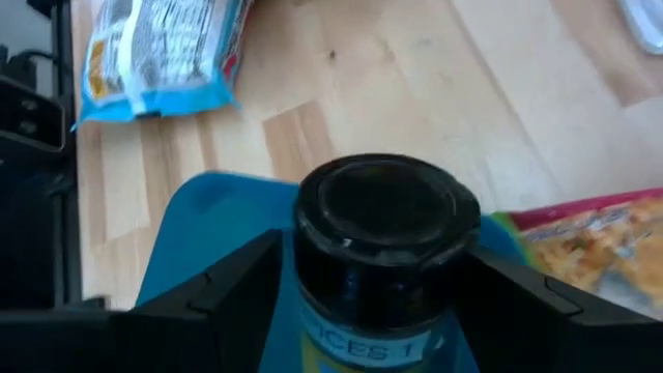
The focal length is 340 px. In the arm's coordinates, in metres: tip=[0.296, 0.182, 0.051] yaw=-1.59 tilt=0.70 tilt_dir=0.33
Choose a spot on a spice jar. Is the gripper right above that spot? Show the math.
Spice jar: pixel (385, 244)
Spot straight below the gripper: (364, 245)
Gap right in the image ≈ 0.011 m
Gap up in the image ≈ -0.004 m
Image right, in the arm's axes = (cos(yaw), sin(yaw)) = (cos(-1.59), sin(-1.59)) = (-0.019, -1.000)
Image up, in the arm's axes = (-sin(yaw), cos(yaw)) = (1.000, -0.019)
Move = gap right * image right + gap up * image up = 0.011 * (-0.019, -1.000) + (-0.004) * (1.000, -0.019) = (-0.004, -0.011) m
Target = tip + move = (0.296, 0.182) + (-0.004, -0.011) = (0.292, 0.171) m
Distance to move = sqrt((-0.004)^2 + (-0.011)^2) = 0.012 m
Lined up (within 0.02 m)? 0.012 < 0.02, so yes
